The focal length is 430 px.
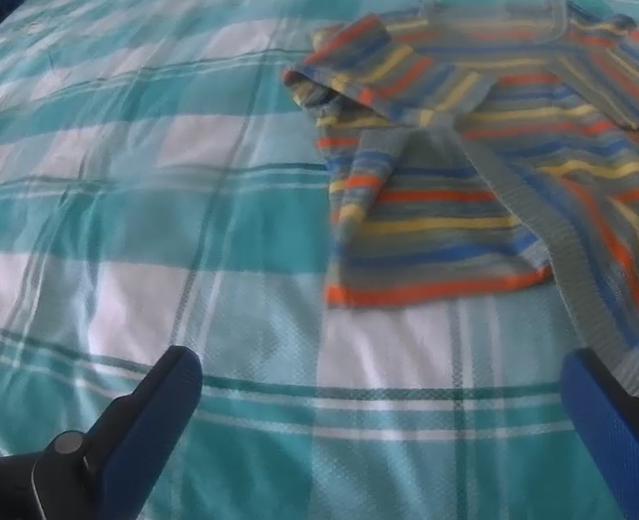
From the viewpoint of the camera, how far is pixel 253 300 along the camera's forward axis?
269mm

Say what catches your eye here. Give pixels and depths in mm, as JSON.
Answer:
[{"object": "teal checked bedspread", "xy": [175, 199], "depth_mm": 332}, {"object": "small knitted cardigan", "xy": [516, 164], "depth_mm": 282}]

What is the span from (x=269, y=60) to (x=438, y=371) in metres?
0.35

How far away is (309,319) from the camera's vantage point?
0.835 feet

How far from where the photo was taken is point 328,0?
476 mm

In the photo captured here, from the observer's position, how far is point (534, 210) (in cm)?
23.4

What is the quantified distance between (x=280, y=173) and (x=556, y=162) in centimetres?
21.1

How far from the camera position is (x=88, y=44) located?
0.57 metres

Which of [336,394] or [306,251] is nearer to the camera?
[336,394]

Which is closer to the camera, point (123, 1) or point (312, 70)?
point (312, 70)

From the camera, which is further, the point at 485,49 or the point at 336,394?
the point at 485,49

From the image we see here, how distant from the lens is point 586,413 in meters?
0.09

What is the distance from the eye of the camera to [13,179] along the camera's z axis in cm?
40.1

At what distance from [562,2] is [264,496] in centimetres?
55.7

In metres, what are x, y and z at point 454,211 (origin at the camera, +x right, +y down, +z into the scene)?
(0.088, -0.031, 0.271)

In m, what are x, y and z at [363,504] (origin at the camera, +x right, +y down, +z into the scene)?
(0.018, 0.123, 0.191)

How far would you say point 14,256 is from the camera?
0.33 metres

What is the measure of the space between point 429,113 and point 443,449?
25.2 cm
